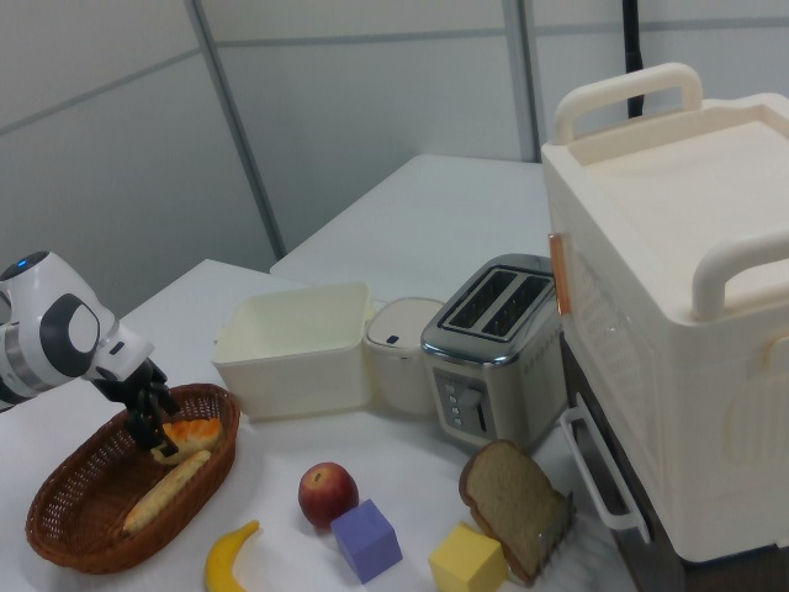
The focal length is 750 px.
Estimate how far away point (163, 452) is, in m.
1.093
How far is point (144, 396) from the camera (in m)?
1.083
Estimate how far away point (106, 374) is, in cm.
98.6
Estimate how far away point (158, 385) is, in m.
1.129
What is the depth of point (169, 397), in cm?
116.6
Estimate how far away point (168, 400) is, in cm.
116.8
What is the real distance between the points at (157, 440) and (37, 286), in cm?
27.8
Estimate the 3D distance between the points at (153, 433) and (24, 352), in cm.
24.2
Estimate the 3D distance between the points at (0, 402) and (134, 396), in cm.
18.5
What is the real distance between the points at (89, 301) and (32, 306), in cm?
8.8
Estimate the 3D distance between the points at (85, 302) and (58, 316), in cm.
7.7
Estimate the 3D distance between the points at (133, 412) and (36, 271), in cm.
24.4
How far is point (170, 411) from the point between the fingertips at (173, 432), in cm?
4.4
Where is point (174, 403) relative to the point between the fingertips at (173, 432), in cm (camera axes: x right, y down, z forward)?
-0.6, -4.0, 2.5
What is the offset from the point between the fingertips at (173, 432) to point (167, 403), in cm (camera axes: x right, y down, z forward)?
-1.6, -4.0, 2.3
